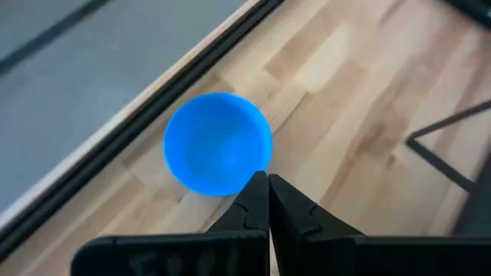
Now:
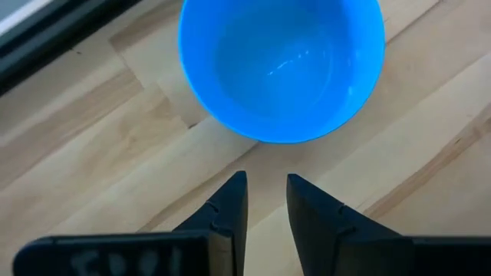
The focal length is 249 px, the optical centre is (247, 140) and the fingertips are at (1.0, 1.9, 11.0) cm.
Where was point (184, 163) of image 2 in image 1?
[178, 226]
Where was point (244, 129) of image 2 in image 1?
[213, 191]
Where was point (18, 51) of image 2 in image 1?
[70, 183]
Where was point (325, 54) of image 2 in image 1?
[244, 139]
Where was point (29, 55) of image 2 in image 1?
[77, 182]
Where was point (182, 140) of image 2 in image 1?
[174, 212]
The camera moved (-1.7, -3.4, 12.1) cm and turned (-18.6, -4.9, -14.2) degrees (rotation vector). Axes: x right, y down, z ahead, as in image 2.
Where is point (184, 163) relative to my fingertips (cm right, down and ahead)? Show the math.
In image 1: (178, 226)
Lens distortion: small
Corrected for the turn = (178, 226) rotated by (18.6, 4.9, 14.2) degrees = (195, 126)
Shift in y = 126 - 163 = -37 px
Pixels from centre = 126 - 140 = -14 px
Depth = (focal length × move down - pixels from centre × move ahead) / shift = (249 × (-3.4) - (-14) × 12.1) / (-37) = (-846.6 - (-169.4)) / (-37) = -677.2 / (-37) = 18.3 cm
Right of the camera = (x - centre x) × depth / focal length = (184 - 247) × 18.3 / 249 = -4.6 cm
Down from the camera = (y - centre y) × depth / focal length = (163 - 140) × 18.3 / 249 = 1.7 cm
Offset = (right, down, depth) - fingertips = (-4.6, 1.7, 18.3) - (1.0, 1.9, 11.0) = (-5.6, -0.2, 7.3) cm
Is that point where the fingertips would close? no
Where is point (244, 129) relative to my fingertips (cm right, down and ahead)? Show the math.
In image 1: (213, 191)
Lens distortion: small
Corrected for the turn = (213, 191) rotated by (18.6, 4.9, 14.2) degrees = (233, 103)
Shift in y = 103 - 129 = -26 px
Pixels from centre = 103 - 140 = -37 px
Depth = (focal length × move down - pixels from centre × move ahead) / shift = (249 × (-3.4) - (-37) × 12.1) / (-26) = (-846.6 - (-447.7)) / (-26) = -398.9 / (-26) = 15.3 cm
Right of the camera = (x - centre x) × depth / focal length = (244 - 247) × 15.3 / 249 = -0.2 cm
Down from the camera = (y - centre y) × depth / focal length = (129 - 140) × 15.3 / 249 = -0.7 cm
Offset = (right, down, depth) - fingertips = (-0.2, -0.7, 15.3) - (1.0, 1.9, 11.0) = (-1.2, -2.6, 4.3) cm
Is that point where the fingertips would close? no
